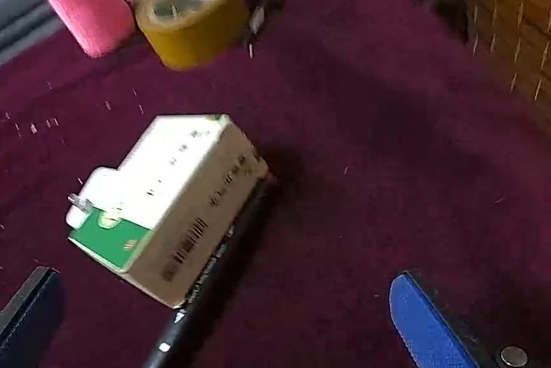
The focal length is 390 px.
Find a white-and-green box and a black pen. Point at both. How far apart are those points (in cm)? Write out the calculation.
White-and-green box: at (170, 202), depth ≈ 18.8 cm
Black pen: at (215, 279), depth ≈ 20.5 cm
Offset across the image ≈ 4.8 cm
Depth offset = 20.5 − 18.8 = 1.7 cm
Straight-line distance = √(offset across the image² + depth offset²) = √(4.8² + 1.7²) = 5.1 cm
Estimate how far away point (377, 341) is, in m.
0.16
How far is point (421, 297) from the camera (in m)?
0.09
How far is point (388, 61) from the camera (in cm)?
26.4
